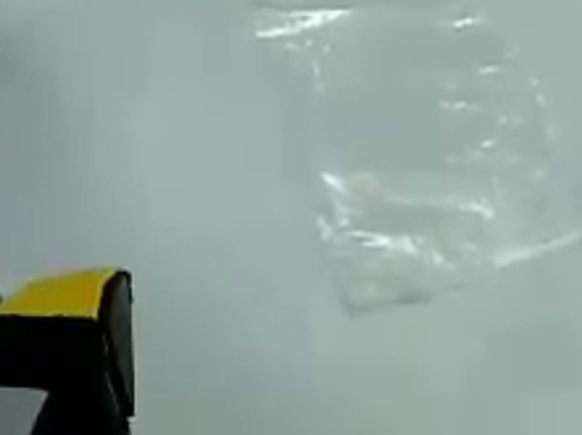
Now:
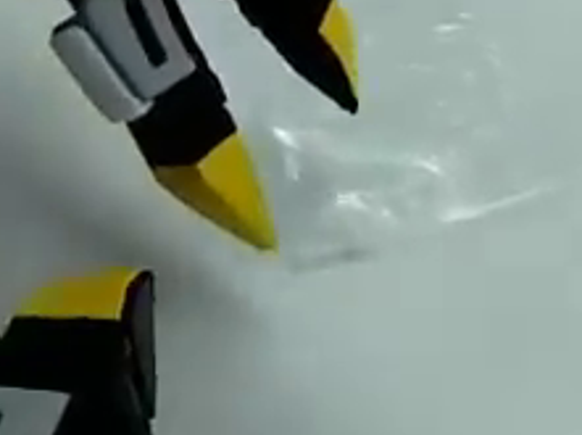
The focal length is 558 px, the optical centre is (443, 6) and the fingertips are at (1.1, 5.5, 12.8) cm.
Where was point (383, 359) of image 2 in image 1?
[437, 396]
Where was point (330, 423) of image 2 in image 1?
out of view
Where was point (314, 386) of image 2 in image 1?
[370, 422]
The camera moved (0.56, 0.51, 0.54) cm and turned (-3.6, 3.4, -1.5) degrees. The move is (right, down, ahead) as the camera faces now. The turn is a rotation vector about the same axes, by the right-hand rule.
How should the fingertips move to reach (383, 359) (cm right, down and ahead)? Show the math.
Same point in image 1: (437, 396)
Lens distortion: too large to triangulate
Depth by eye: about 17.0 cm
Right of the camera: about -2.1 cm
Down from the camera: about 12.6 cm
Offset = (right, down, depth) - fingertips = (-2.1, 12.6, 17.0) - (1.1, 5.5, 12.8) = (-3.2, 7.1, 4.2) cm
Would the fingertips close on that exact spot? no
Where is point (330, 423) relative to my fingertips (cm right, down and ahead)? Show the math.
Same point in image 1: out of view, so can't triangulate
Depth by eye: about 14.3 cm
Right of the camera: about -3.7 cm
Down from the camera: about 13.7 cm
Offset = (right, down, depth) - fingertips = (-3.7, 13.7, 14.3) - (1.1, 5.5, 12.8) = (-4.8, 8.2, 1.5) cm
Would the fingertips close on that exact spot? no
